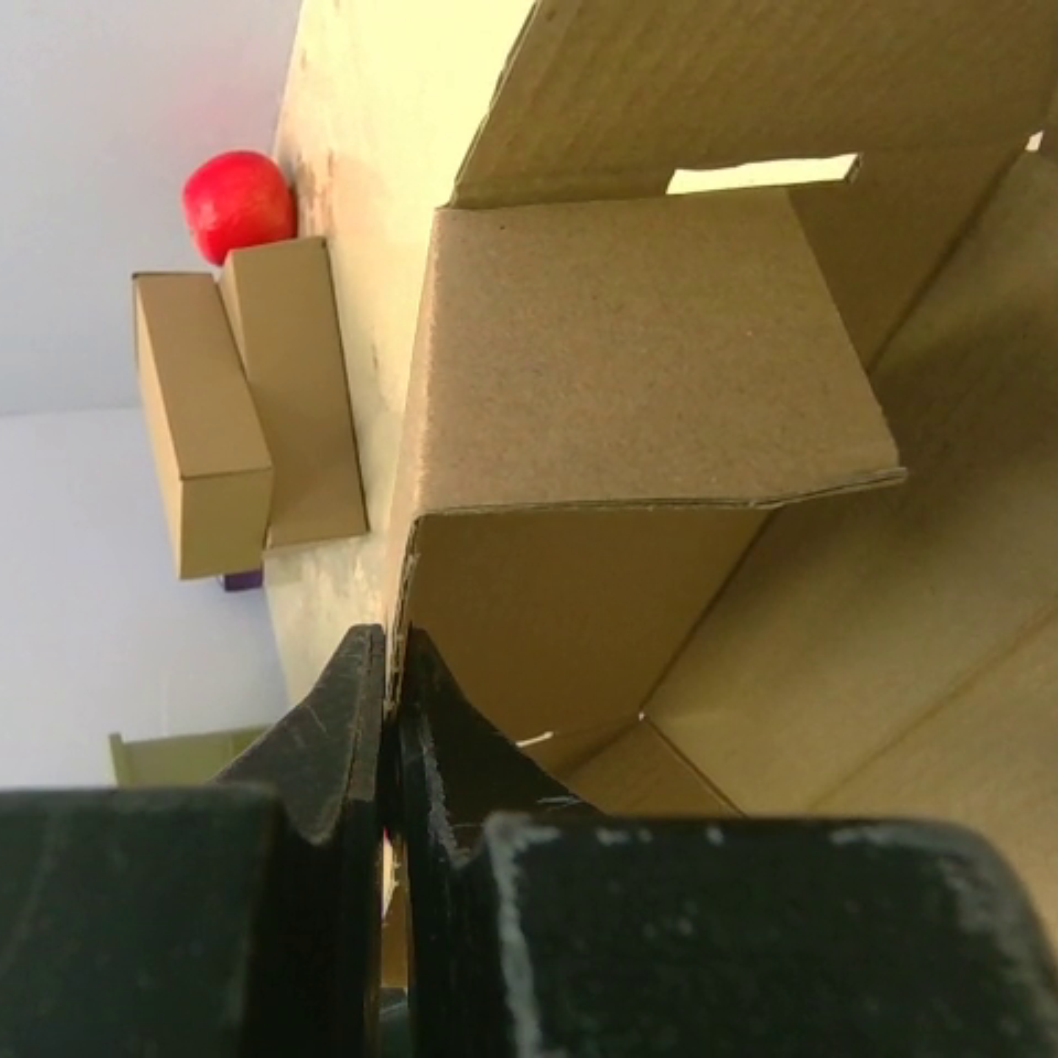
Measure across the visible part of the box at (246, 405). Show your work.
Actual size ≈ 17.4 cm
Edges: (226, 265), (267, 547)
Size in pixels = √((267 − 226)² + (547 − 265)²) = 285 px
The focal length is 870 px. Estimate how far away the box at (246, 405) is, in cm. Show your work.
Depth = focal length × actual size / size in pixels = 870 × 17.4 / 285 = 53.1 cm
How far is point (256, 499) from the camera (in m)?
0.48
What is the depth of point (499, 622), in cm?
18.7
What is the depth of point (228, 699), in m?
0.86
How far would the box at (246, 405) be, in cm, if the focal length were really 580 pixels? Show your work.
Depth = focal length × actual size / size in pixels = 580 × 17.4 / 285 = 35.4 cm
